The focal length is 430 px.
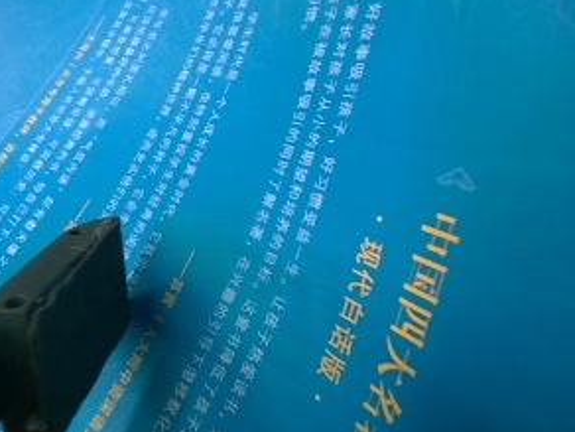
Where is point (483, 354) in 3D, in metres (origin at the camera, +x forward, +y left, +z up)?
(0.090, -0.039, -0.028)

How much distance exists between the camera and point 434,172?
0.374 ft

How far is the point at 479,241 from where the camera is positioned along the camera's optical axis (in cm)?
9.8

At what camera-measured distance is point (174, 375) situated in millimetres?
118

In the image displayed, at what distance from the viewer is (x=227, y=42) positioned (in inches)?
6.54

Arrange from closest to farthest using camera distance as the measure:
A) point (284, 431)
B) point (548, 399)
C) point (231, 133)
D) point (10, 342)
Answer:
point (10, 342) → point (548, 399) → point (284, 431) → point (231, 133)

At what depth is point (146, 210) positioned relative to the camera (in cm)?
14.1

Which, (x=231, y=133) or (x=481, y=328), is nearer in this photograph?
(x=481, y=328)

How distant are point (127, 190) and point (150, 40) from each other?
0.07 metres

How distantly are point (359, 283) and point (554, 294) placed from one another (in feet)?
0.13

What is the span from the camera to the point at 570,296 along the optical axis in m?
0.09

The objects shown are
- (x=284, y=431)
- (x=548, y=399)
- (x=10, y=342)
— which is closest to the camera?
(x=10, y=342)

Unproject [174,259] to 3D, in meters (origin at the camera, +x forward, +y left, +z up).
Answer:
(0.132, 0.036, -0.014)

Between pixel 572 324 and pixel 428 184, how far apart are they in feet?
0.14

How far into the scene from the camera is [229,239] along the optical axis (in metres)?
0.13

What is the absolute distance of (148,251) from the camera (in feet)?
0.44

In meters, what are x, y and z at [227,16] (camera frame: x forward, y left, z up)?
(0.172, 0.025, 0.081)

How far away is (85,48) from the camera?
0.574 feet

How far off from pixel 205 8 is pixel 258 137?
7.1 cm

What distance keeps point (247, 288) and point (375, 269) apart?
0.138 feet

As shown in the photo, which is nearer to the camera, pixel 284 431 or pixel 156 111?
pixel 284 431

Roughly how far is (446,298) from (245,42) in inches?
4.79

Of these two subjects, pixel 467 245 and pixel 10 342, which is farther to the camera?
pixel 467 245
